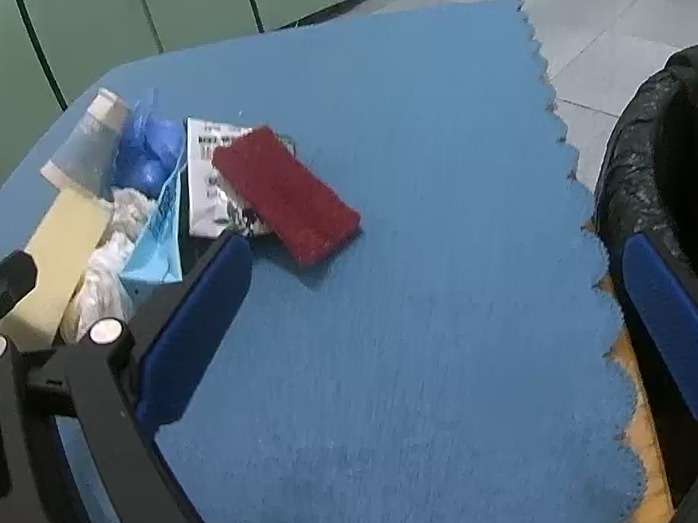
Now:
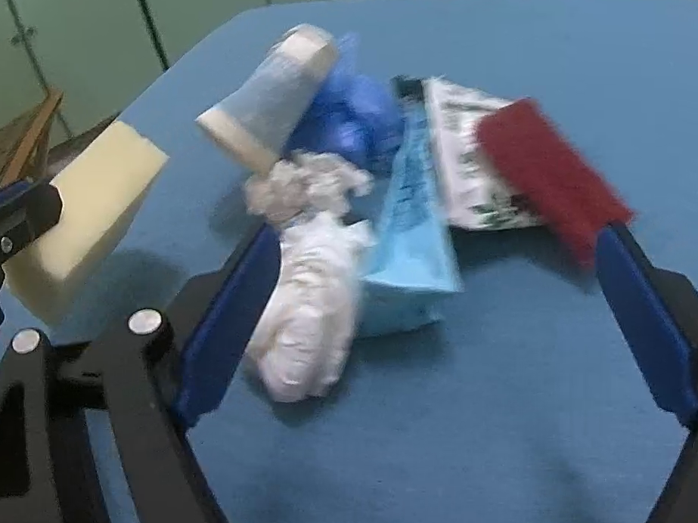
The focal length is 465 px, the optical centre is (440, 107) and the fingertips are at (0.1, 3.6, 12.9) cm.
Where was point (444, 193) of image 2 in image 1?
[187, 210]
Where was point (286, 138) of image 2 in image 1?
[99, 179]
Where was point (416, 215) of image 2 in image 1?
[169, 229]
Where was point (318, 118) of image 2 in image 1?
[129, 160]
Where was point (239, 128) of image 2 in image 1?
[63, 176]
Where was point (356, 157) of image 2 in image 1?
[153, 189]
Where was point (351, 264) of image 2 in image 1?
[119, 267]
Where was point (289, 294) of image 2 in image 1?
[83, 290]
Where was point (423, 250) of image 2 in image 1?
[167, 254]
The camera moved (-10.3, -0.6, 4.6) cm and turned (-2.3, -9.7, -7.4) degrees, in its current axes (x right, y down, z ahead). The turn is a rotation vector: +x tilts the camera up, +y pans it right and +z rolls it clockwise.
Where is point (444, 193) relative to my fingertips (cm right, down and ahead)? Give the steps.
Match in image 1: (187, 210)
Lens distortion: too large to triangulate
Depth by eye ≈ 19.7 cm
Right of the camera = (x - centre x) * depth / focal length = (444 - 440) * 19.7 / 465 = 0.2 cm
Down from the camera = (y - centre y) * depth / focal length = (193 - 107) * 19.7 / 465 = 3.6 cm
From the fingertips = (right, down, depth) - fingertips = (0.2, 3.6, 19.7) - (0.1, 3.6, 12.9) = (0.1, 0.0, 6.8) cm
Between the fingers? no
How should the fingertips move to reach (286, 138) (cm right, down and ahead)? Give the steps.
Match in image 1: (99, 179)
Lens distortion: too large to triangulate
Depth by eye ≈ 23.2 cm
Right of the camera ≈ -8.0 cm
Down from the camera ≈ 1.6 cm
From the fingertips = (right, down, depth) - fingertips = (-8.0, 1.6, 23.2) - (0.1, 3.6, 12.9) = (-8.1, -2.0, 10.3) cm
Between the fingers? no
